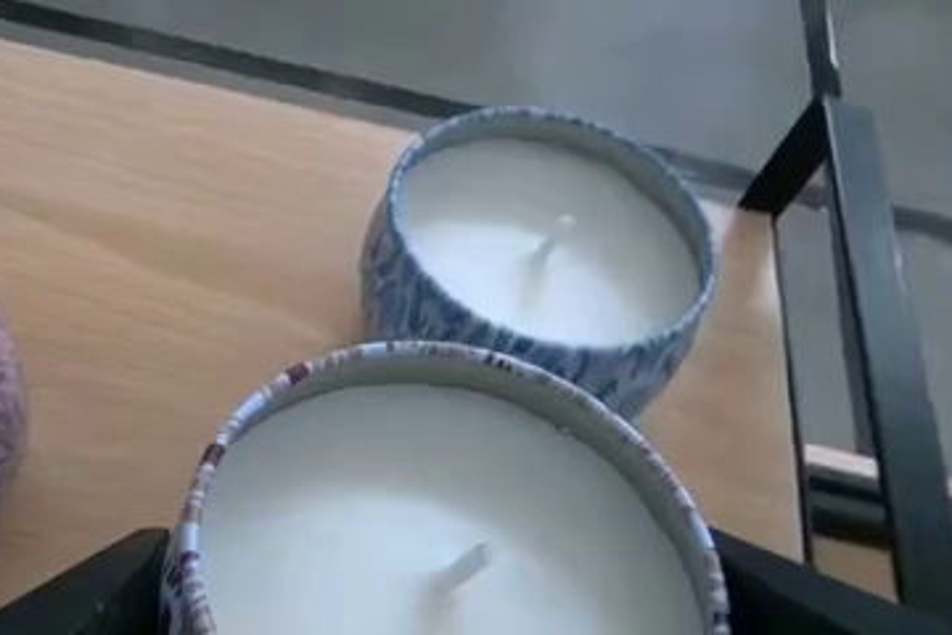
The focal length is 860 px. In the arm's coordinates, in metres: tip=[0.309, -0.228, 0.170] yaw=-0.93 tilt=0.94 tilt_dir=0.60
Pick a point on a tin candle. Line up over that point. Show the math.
Tin candle: at (442, 631)
Spot straight below the gripper: (444, 561)
Error right in the image ≈ -0.003 m
Error up in the image ≈ -0.014 m
Image right, in the arm's axes = (cos(yaw), sin(yaw)) = (cos(-0.93), sin(-0.93)) = (0.598, -0.802)
Image up, in the arm's axes = (-sin(yaw), cos(yaw)) = (0.802, 0.598)
Move = error right × image right + error up × image up = -0.003 × (0.598, -0.802) + (-0.014) × (0.802, 0.598) = (-0.013, -0.006) m
Goal = tip + move = (0.309, -0.228) + (-0.013, -0.006) = (0.296, -0.234) m
Length of the move = √((-0.013)² + (-0.006)²) = 0.014 m
Lined up before the move (within 0.02 m)? 0.014 < 0.02, so yes
